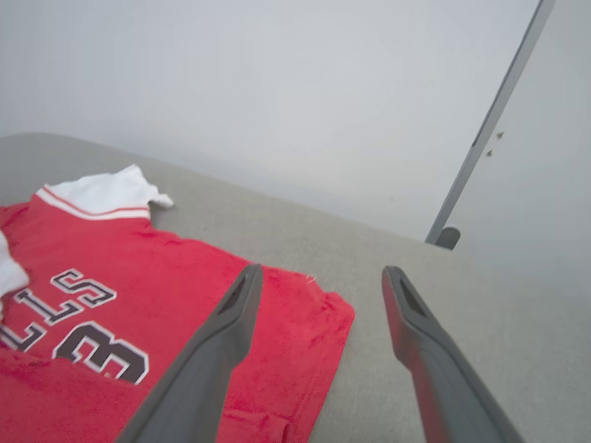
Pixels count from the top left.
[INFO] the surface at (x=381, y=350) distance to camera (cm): 28.1
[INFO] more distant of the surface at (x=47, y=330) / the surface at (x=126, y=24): surface at (x=126, y=24)
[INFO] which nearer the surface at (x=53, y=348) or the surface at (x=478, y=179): surface at (x=53, y=348)
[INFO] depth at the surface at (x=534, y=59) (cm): 48.6
